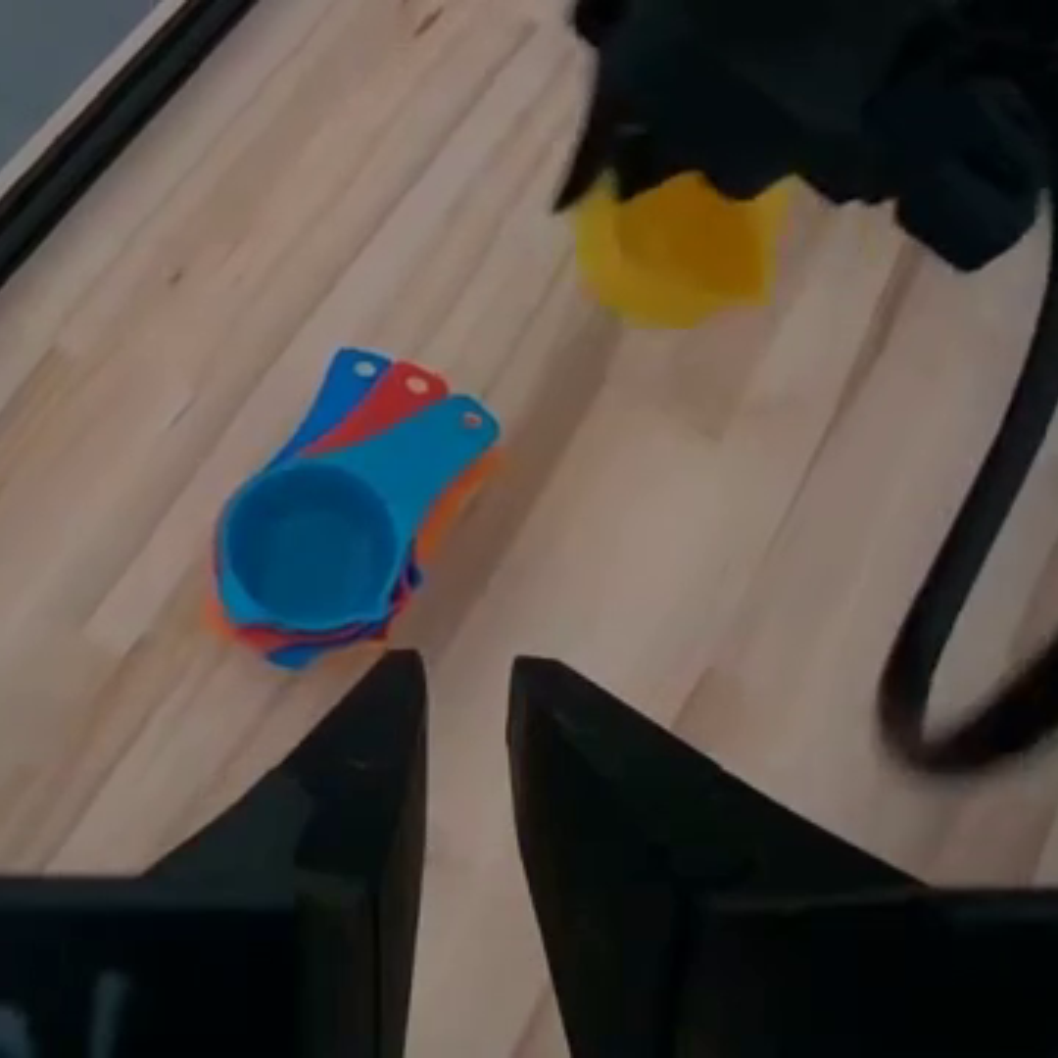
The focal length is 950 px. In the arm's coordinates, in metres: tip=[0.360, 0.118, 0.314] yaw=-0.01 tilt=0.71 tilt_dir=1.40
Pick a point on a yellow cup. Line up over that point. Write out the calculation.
Yellow cup: pixel (677, 248)
Going straight down, the gripper lands at: (319, 839)
Error right in the picture ~ 0.092 m
Error up in the picture ~ 0.163 m
Picture right, in the arm's axes = (cos(yaw), sin(yaw)) = (cos(-0.01), sin(-0.01)) = (1.000, -0.010)
Picture up, in the arm's axes = (-sin(yaw), cos(yaw)) = (0.010, 1.000)
Move = error right * picture right + error up * picture up = 0.092 * (1.000, -0.010) + 0.163 * (0.010, 1.000) = (0.094, 0.162) m
New position = tip + move = (0.360, 0.118) + (0.094, 0.162) = (0.454, 0.280) m
Length of the move = sqrt(0.094**2 + 0.162**2) = 0.187 m
Already lined up (within 0.02 m)? 0.187 >= 0.02, so no
